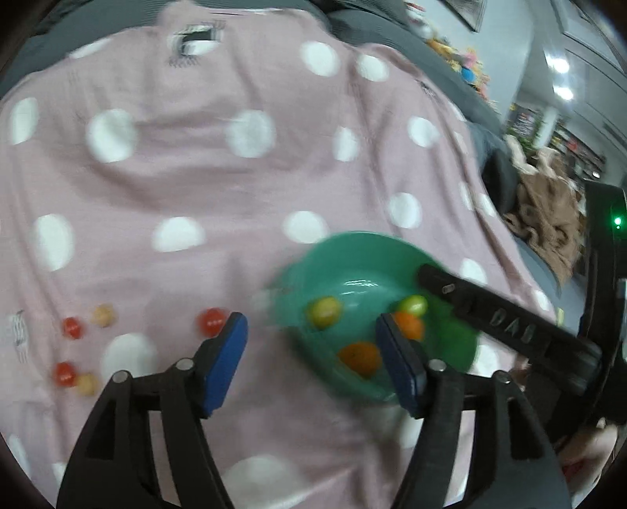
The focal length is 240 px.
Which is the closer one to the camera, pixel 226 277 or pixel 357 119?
pixel 226 277

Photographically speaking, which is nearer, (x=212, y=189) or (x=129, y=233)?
(x=129, y=233)

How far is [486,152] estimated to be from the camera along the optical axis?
2.410 feet

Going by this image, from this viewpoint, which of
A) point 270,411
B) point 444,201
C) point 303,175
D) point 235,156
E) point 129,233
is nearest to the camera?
point 270,411

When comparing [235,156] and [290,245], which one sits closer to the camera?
[235,156]

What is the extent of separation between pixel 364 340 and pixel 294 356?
0.101 metres

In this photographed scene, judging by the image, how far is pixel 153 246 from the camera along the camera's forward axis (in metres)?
0.269

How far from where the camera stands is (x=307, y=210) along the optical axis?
0.413m

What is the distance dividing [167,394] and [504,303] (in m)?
0.139

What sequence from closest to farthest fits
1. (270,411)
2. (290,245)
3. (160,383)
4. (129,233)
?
(160,383)
(270,411)
(129,233)
(290,245)

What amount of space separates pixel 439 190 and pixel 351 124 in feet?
0.737

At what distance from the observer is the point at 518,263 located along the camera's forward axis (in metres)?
0.429

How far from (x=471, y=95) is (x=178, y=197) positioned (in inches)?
45.72

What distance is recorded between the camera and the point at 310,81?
304 millimetres

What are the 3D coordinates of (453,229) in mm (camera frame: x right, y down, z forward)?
(286, -55, 433)

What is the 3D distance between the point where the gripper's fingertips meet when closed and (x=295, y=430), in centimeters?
12.2

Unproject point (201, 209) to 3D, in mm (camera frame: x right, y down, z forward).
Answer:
(-163, -68, 318)

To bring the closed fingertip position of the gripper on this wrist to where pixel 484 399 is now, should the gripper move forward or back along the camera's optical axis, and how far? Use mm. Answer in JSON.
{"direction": "back", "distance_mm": 75}

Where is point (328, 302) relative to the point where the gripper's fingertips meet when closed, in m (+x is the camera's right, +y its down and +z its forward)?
(0.016, 0.015, 0.127)

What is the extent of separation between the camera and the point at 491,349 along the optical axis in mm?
300

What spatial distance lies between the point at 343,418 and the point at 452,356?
0.477 ft

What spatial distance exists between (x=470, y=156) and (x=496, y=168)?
15.25 inches

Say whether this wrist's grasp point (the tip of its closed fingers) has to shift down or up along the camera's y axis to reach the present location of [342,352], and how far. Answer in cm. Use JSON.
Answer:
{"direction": "down", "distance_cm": 6.4}

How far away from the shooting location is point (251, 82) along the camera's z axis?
26.0cm

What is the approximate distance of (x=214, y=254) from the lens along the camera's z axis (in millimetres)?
280

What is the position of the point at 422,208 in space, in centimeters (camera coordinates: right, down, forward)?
(21.5, -9.4, 43.6)

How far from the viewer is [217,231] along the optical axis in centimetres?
33.2
